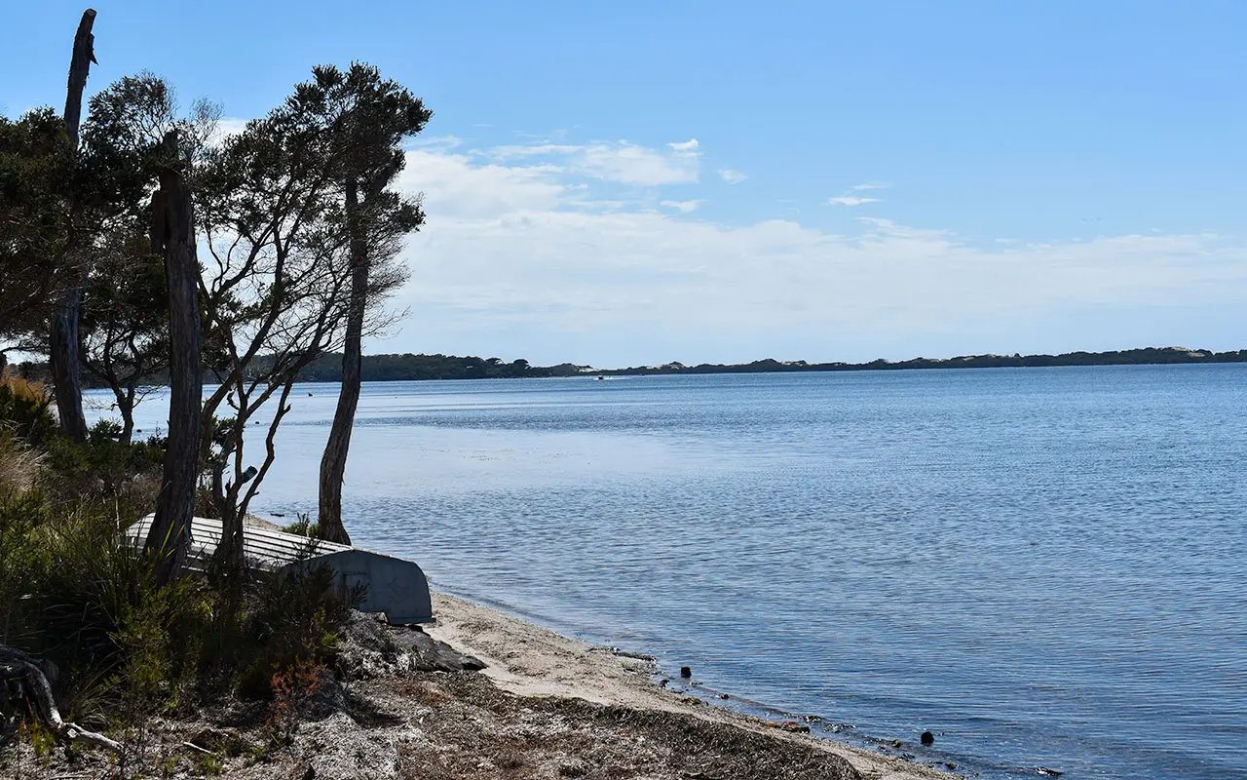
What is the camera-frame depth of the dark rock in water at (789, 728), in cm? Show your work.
Edges: (767, 723), (810, 728)
True size parallel to the image plane ≈ 39.1 cm
Size in the image = √((810 - 767)² + (728 - 723)²) = 43 px
Focal length ≈ 1150 px
Distance = focal length · true size / size in the image = 1150 · 39.1 / 43 = 1045.7 cm
